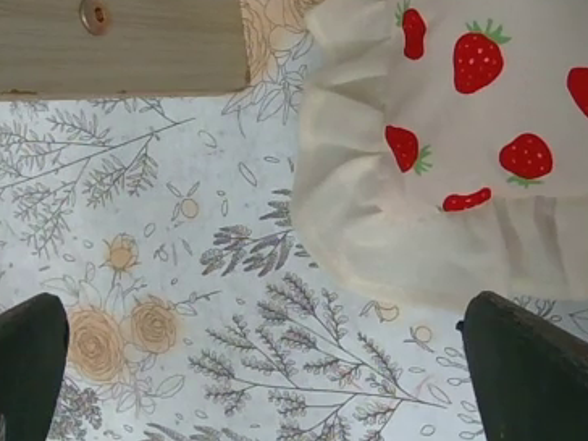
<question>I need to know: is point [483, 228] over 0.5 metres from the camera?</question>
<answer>no</answer>
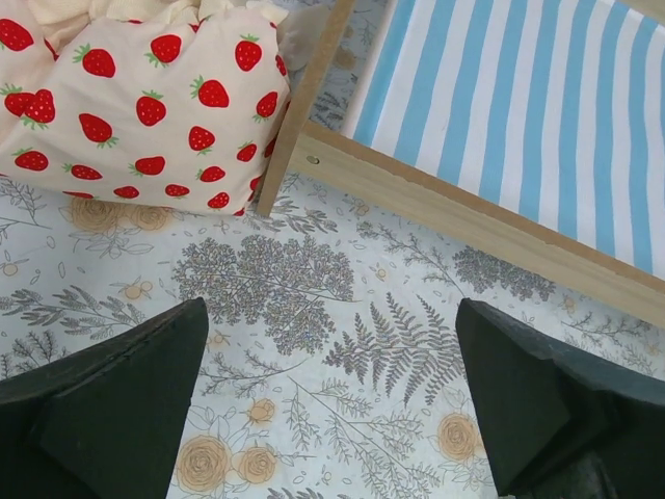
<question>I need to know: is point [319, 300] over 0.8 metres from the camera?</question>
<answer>no</answer>
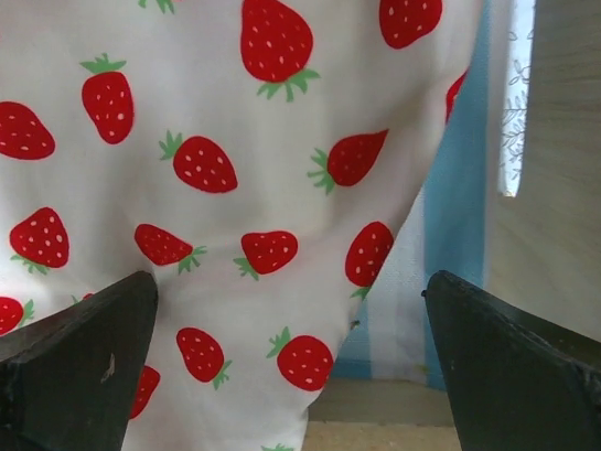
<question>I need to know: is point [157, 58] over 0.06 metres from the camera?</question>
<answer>yes</answer>
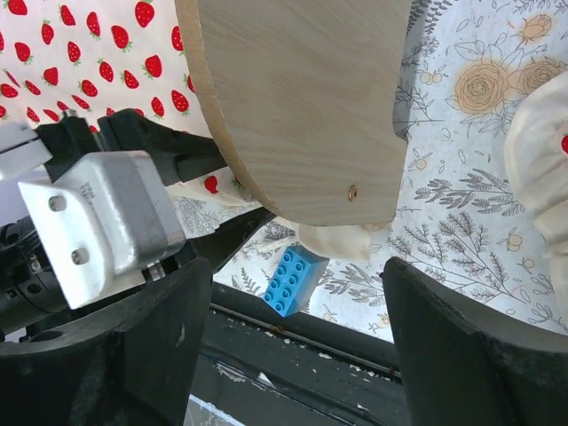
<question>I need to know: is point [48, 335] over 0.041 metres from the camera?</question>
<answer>yes</answer>
